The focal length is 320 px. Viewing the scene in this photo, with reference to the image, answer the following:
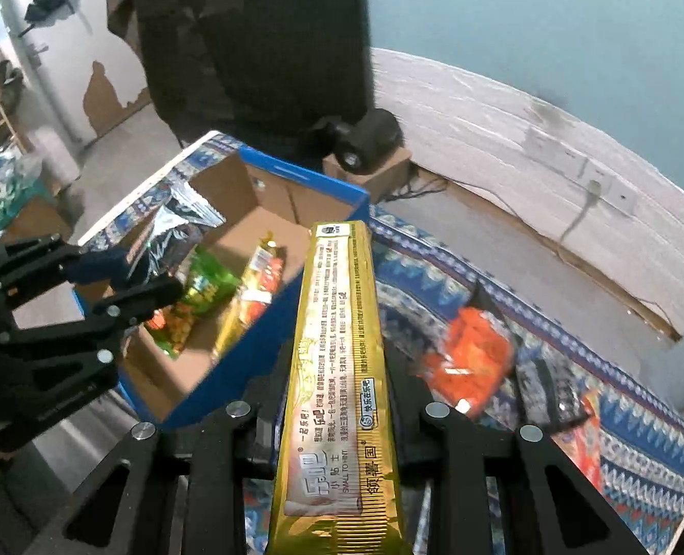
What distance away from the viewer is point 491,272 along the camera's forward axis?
2.646 feet

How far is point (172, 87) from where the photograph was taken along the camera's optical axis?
60.0 centimetres

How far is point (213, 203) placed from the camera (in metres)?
0.418

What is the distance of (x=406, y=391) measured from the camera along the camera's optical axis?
87 millimetres

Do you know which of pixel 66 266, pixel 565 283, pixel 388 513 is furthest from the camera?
pixel 565 283

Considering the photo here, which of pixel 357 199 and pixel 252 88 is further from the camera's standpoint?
pixel 252 88

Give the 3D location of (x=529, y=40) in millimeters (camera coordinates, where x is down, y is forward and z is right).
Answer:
(-519, 456, 416)

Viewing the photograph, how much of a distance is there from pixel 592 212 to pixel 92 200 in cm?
208.5

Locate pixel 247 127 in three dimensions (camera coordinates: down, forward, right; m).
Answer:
(-0.361, 0.675, -0.227)

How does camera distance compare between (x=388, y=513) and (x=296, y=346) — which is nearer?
(x=388, y=513)

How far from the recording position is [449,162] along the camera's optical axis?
89.3 centimetres

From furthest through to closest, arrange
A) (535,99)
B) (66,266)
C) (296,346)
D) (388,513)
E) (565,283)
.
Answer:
1. (565,283)
2. (535,99)
3. (66,266)
4. (296,346)
5. (388,513)

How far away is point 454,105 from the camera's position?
734 millimetres

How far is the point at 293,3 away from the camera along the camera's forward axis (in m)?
0.511

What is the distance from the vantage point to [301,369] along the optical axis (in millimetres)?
93

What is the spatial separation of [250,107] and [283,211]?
0.380 meters

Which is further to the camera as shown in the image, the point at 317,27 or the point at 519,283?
the point at 519,283

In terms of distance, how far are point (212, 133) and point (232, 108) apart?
74 mm

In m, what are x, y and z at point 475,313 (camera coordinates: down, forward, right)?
(0.034, 0.277, 0.125)

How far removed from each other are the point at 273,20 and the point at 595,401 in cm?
86.9

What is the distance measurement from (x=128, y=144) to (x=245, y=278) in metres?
1.888

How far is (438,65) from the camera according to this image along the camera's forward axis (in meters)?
0.668

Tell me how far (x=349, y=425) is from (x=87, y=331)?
119 millimetres
